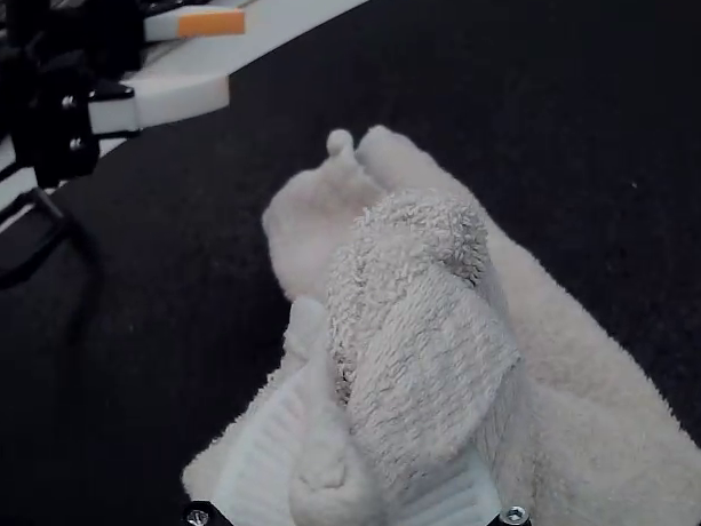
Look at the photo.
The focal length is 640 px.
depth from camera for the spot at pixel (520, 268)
Roughly 236 millimeters.
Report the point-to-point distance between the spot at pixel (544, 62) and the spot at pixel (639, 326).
Roughly 194 millimeters.
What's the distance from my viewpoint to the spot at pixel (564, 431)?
Roughly 127 millimeters.
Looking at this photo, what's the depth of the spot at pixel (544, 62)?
Roughly 346 millimeters.
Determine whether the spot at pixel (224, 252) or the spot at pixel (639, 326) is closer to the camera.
The spot at pixel (639, 326).
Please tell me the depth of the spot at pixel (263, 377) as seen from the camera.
Roughly 274 millimeters.
